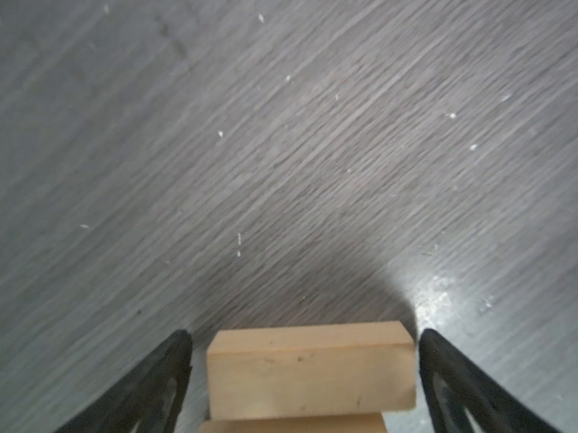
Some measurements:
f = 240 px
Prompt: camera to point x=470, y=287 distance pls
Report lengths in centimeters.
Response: 9.6 cm

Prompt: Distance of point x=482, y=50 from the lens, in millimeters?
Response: 88 mm

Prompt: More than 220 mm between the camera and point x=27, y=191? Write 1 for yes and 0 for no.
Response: 0

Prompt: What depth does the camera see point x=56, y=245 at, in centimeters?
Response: 10.5 cm

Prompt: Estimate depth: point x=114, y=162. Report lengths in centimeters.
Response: 10.0 cm

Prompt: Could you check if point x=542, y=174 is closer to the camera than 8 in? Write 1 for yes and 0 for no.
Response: 1

